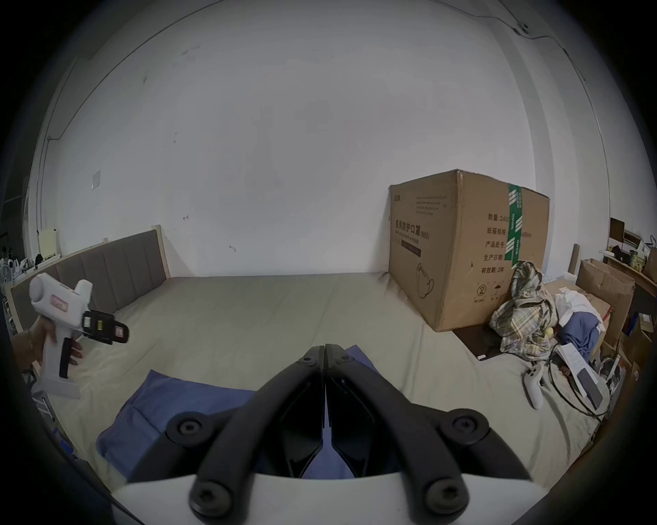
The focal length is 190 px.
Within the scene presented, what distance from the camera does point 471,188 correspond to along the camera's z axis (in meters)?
0.410

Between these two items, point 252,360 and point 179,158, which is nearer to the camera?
point 252,360

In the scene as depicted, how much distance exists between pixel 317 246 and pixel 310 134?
0.617m

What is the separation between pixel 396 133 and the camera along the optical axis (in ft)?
2.858

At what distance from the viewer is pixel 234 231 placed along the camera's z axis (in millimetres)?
1041

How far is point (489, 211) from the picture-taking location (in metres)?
0.423

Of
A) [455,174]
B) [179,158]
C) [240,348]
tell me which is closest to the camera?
[455,174]

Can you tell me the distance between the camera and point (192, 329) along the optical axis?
557 millimetres

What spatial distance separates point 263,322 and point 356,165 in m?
0.865

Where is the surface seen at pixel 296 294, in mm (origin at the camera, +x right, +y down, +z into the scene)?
(-142, 138, 844)

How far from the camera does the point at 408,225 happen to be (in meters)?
0.780

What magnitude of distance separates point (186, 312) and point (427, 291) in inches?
37.41

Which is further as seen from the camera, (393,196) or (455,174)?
(393,196)

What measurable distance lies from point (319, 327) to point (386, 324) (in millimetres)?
223

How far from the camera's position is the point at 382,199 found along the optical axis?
0.993 metres

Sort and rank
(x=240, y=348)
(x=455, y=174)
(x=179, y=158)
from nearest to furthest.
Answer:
(x=455, y=174) < (x=240, y=348) < (x=179, y=158)

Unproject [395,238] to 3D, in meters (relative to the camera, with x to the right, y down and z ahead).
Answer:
(0.347, -0.132, 0.974)

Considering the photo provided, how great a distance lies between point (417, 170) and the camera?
935mm

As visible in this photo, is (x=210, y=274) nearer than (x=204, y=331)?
No

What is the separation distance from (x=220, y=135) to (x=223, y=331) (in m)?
1.062

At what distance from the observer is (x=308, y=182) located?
3.174 ft

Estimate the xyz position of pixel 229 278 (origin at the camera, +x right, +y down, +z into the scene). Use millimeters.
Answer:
(-587, 88, 1058)

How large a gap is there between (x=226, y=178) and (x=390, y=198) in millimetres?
934
